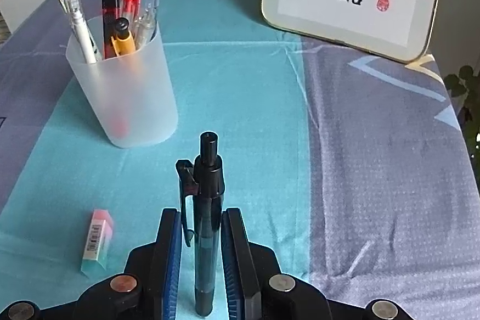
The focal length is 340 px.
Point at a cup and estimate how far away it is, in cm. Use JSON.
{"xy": [128, 91], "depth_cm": 23.8}
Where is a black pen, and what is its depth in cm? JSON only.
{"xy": [201, 180], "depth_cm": 11.3}
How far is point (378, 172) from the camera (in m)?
0.238
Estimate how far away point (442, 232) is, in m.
0.195
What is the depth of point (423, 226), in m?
0.202
